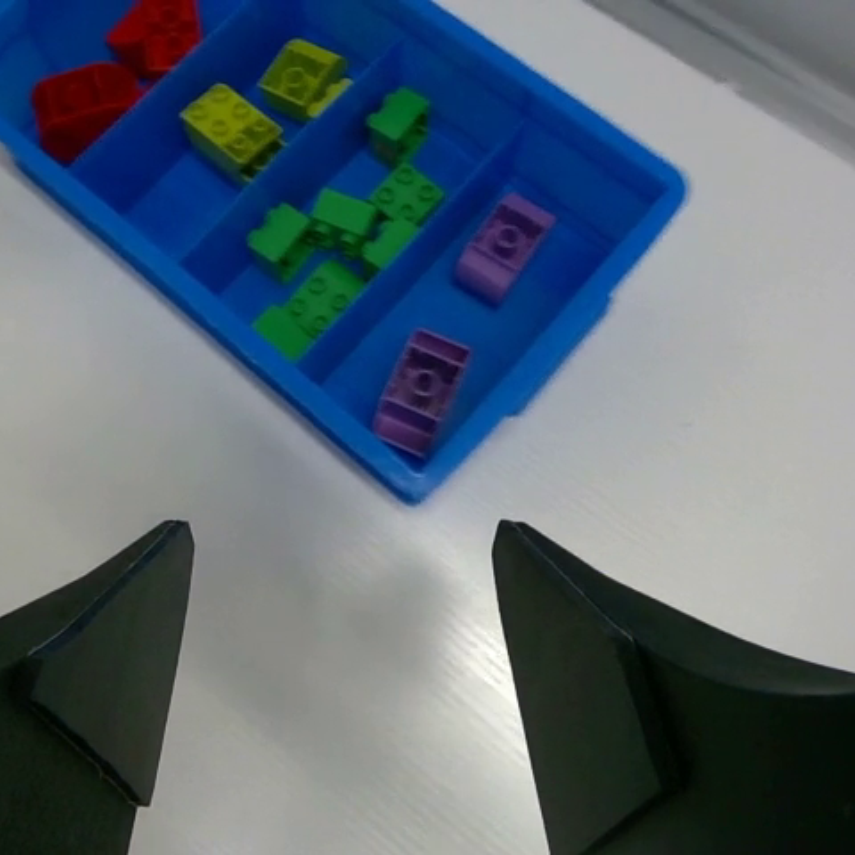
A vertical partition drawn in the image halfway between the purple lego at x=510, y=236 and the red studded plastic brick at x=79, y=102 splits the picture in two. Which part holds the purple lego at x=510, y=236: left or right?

Right

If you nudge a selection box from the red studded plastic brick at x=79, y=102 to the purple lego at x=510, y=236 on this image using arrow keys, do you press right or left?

Right

